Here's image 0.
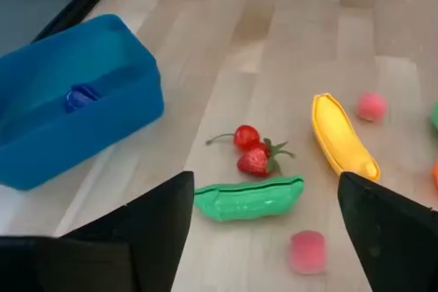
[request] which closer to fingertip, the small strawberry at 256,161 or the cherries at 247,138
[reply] small strawberry
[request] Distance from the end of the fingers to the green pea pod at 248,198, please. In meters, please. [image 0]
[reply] 0.120
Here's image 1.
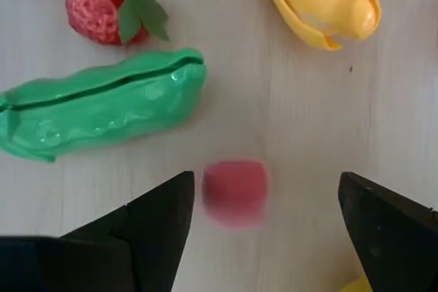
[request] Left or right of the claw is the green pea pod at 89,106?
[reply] left
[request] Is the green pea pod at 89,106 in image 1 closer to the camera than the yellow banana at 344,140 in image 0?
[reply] Yes
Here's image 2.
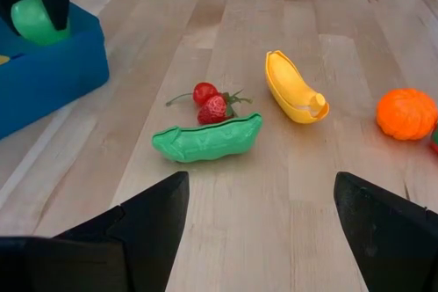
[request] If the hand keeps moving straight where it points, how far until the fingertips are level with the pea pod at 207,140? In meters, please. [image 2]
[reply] 0.117
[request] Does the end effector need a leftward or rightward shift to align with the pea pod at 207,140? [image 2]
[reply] left
